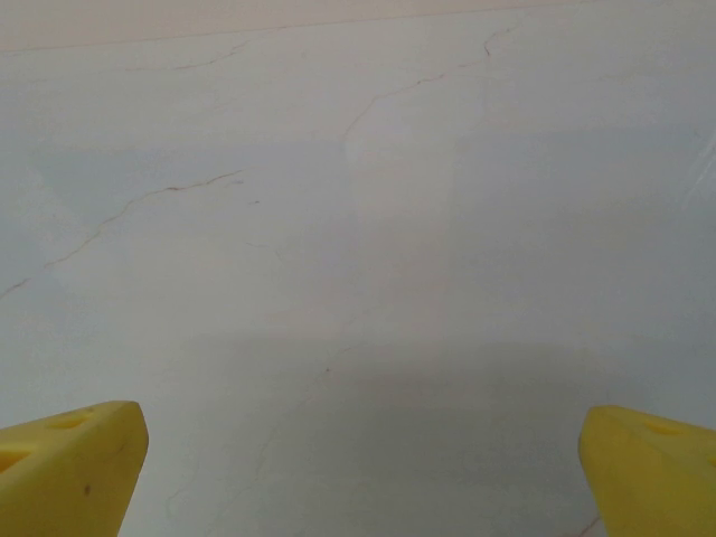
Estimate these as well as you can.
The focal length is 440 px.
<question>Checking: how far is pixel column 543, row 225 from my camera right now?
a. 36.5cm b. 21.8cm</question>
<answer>b</answer>
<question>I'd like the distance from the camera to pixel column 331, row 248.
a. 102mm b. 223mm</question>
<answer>b</answer>
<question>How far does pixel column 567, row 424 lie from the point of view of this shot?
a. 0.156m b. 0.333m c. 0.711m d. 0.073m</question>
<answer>a</answer>
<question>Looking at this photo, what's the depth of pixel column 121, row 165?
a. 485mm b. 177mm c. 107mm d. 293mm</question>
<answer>d</answer>
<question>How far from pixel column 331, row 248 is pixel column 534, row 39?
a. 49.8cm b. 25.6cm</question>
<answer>b</answer>
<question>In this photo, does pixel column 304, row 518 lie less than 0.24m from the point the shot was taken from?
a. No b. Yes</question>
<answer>b</answer>
